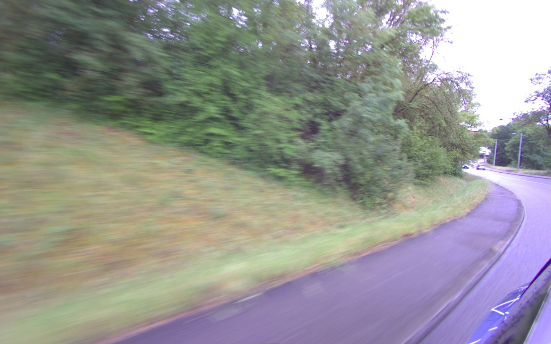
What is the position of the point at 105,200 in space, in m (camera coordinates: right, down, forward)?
(-2.87, 0.53, 4.93)

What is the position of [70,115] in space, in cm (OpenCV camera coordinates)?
(-514, -131, 727)

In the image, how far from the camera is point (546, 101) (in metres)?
46.6

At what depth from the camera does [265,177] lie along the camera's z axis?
26.3 ft

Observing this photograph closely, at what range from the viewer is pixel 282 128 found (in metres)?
8.84

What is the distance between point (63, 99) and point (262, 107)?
5.18 meters

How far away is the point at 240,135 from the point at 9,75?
19.1ft

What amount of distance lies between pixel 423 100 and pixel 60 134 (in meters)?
18.2

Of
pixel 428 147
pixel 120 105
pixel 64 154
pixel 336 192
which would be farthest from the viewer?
pixel 428 147

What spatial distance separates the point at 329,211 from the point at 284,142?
8.02 ft

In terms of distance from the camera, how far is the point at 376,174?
9103mm

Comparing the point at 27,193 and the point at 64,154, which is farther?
the point at 64,154

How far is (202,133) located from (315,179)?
3.73 metres

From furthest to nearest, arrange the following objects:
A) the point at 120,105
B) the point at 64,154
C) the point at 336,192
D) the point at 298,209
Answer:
1. the point at 336,192
2. the point at 120,105
3. the point at 298,209
4. the point at 64,154

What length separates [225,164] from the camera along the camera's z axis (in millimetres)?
7913

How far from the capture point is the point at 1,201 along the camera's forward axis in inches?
161

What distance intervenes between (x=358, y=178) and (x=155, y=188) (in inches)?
251

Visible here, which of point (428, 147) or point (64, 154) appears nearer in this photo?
point (64, 154)

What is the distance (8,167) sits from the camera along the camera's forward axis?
477 centimetres

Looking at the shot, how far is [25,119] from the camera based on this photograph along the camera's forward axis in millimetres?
6267

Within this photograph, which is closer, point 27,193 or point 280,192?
point 27,193

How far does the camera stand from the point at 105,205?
4812 mm

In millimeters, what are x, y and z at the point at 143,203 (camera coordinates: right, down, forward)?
(-2353, 611, 5210)
